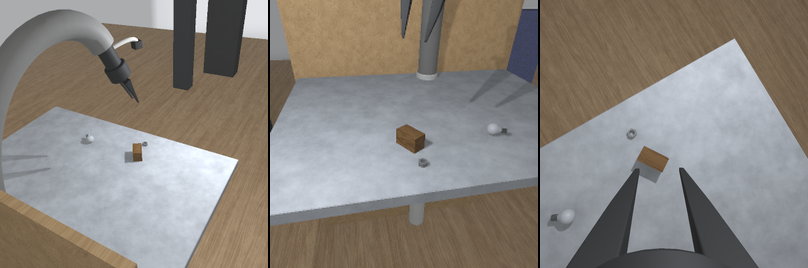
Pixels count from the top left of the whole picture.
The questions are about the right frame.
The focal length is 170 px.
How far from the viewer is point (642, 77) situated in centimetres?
134.6

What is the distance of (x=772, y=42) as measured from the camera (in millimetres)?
1545

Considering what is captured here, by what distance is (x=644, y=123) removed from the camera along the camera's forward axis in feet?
1.336

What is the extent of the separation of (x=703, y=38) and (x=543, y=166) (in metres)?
1.493

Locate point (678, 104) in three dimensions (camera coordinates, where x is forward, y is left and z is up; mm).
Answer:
(423, -10, 74)

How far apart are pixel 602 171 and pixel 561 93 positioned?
1177 mm

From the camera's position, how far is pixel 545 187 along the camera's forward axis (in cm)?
36.3

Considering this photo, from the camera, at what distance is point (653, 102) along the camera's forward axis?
0.413m

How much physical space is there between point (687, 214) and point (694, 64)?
0.371 meters

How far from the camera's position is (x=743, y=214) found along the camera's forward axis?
43.5cm

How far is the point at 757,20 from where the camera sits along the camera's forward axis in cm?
153.4

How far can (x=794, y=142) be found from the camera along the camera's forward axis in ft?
1.533

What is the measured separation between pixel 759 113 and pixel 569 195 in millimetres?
503

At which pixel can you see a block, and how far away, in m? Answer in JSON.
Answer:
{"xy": [653, 159], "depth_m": 0.367}

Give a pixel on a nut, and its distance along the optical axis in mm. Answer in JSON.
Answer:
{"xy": [629, 132], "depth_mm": 390}

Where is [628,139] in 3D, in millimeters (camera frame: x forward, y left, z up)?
(399, 111, -12)

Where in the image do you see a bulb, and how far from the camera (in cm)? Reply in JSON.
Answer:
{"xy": [564, 216], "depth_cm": 33.9}
